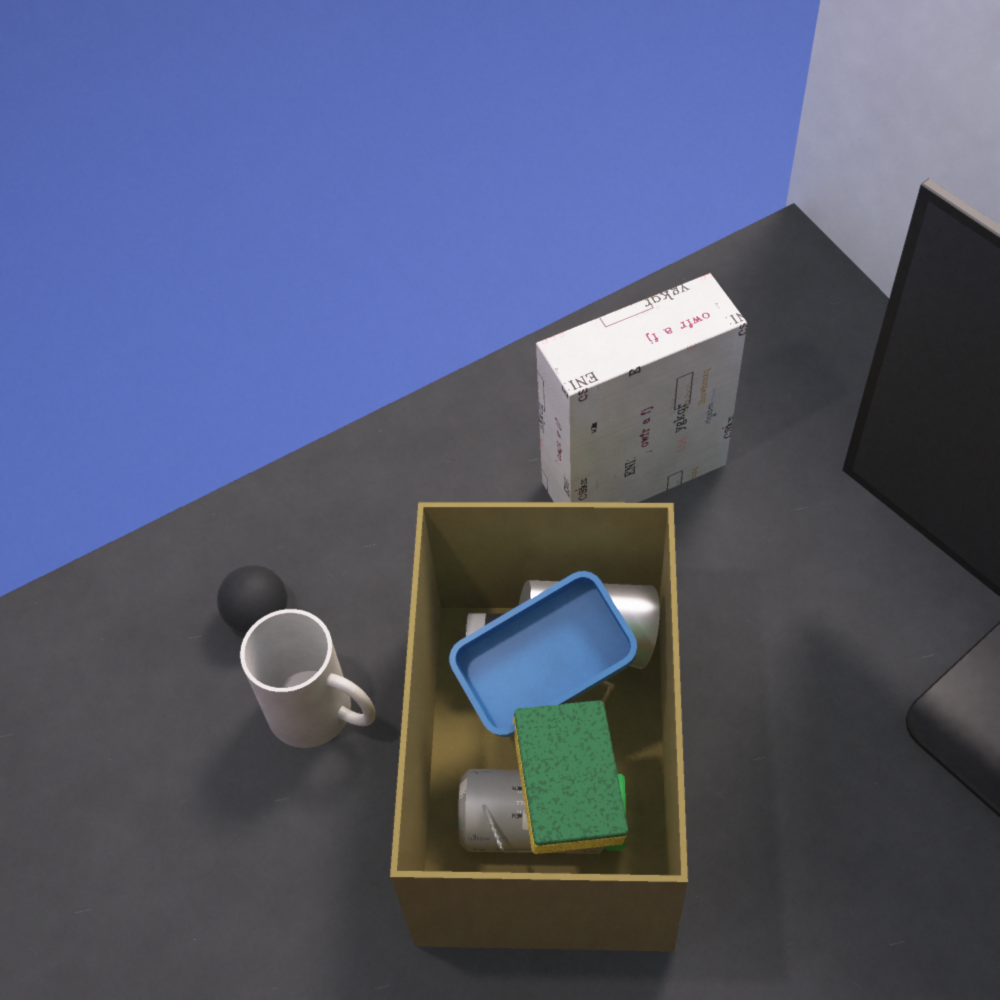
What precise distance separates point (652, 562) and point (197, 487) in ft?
4.123

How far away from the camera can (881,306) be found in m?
1.431

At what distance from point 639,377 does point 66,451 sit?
1436mm

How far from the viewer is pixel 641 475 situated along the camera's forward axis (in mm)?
1283

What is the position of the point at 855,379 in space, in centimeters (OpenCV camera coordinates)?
(34.3, -11.6, 138.4)

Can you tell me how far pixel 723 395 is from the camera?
48.70 inches

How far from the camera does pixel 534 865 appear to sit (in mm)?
1138

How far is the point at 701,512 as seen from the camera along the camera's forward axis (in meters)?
1.311

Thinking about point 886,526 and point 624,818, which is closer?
point 624,818

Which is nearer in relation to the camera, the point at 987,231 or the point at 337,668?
the point at 987,231

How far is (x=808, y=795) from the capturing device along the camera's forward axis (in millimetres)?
1161

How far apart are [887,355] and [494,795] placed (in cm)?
44.2

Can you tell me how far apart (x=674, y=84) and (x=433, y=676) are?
6.023 feet

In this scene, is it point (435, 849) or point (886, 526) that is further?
point (886, 526)

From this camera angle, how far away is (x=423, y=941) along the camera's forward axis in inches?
43.27

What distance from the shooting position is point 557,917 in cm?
103.5

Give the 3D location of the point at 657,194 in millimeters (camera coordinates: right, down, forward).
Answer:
(284, -550, 2580)
